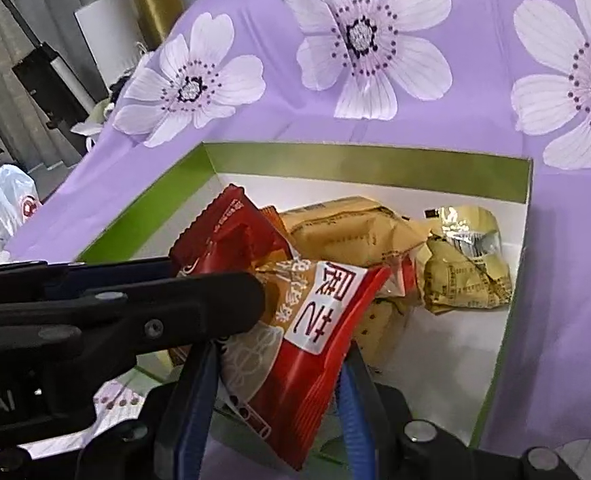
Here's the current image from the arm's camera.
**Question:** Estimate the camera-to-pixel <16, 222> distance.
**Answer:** 28.3 in.

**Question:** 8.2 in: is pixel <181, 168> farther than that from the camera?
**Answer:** Yes.

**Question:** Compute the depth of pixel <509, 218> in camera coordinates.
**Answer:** 9.8 in.

